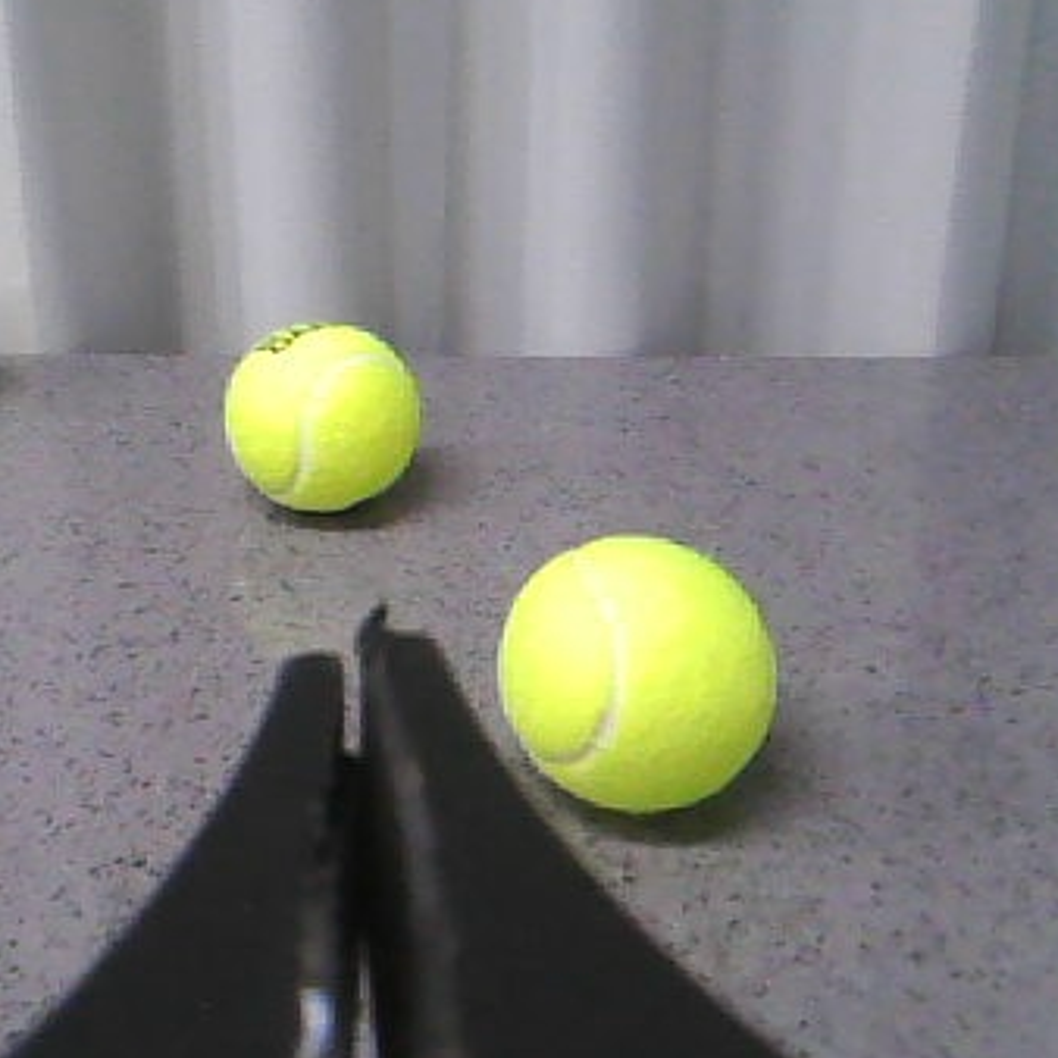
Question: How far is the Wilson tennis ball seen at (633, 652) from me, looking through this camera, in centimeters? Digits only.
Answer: 35.9

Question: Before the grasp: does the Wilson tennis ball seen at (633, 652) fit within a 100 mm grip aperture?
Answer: yes

